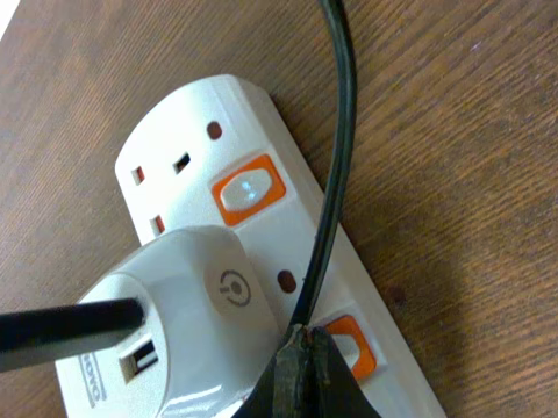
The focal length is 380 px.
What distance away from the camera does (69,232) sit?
232 mm

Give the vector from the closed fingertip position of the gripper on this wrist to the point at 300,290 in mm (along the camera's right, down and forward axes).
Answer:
(-2, -12, 11)

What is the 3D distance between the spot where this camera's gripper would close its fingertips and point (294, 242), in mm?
29

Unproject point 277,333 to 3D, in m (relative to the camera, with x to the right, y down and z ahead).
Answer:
(0.000, 0.032, 0.096)

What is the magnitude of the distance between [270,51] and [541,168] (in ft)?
0.340

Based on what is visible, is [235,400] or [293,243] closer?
[235,400]

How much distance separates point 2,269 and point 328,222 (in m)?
0.277

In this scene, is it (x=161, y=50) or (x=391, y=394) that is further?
(x=161, y=50)

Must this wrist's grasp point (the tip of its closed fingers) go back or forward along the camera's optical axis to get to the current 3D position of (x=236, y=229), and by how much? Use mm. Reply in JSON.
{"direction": "forward", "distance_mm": 22}

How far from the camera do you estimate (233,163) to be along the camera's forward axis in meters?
0.122

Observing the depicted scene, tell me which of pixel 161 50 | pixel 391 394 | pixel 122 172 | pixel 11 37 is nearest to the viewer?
pixel 391 394

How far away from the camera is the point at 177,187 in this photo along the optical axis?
5.31 inches

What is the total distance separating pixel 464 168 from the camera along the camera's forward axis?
4.13 inches

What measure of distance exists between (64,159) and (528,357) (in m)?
0.251

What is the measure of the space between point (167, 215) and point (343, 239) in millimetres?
63

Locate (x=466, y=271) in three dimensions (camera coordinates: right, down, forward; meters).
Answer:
(0.054, 0.018, 0.104)

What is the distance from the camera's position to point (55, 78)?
0.810ft

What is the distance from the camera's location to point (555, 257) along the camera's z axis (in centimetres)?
9.1

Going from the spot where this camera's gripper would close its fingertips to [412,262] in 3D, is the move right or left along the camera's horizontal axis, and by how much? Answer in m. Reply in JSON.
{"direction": "right", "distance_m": 0.033}

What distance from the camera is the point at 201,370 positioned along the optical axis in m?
0.084

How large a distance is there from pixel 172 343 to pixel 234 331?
1.4 centimetres

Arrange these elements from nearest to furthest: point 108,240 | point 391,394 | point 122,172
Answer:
point 391,394, point 122,172, point 108,240

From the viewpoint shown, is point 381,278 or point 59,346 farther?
point 381,278

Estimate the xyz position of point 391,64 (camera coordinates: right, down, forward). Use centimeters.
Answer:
(3.6, -4.7, 11.9)

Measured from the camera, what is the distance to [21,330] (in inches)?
2.73

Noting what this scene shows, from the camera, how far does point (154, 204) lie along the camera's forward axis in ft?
0.469
